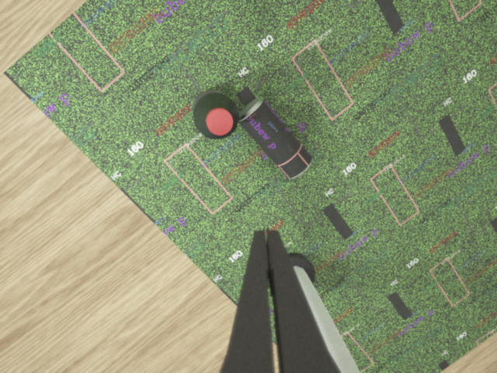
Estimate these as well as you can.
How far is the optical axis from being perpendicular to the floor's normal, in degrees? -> 69 degrees
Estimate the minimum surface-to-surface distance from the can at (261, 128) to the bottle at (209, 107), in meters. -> 0.01m
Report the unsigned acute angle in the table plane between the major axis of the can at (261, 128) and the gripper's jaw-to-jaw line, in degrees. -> 50 degrees
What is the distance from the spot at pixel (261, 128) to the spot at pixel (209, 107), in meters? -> 0.12m
